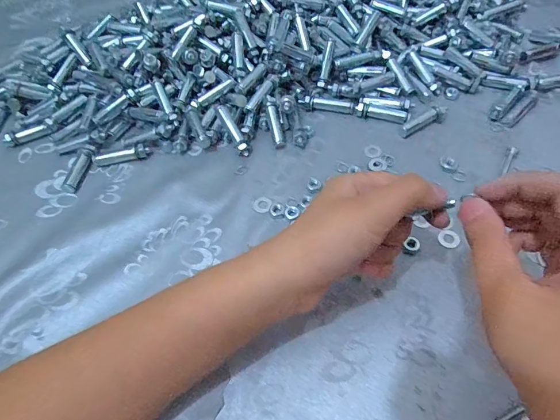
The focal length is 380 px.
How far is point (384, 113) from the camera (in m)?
0.373
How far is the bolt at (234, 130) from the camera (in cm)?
36.4
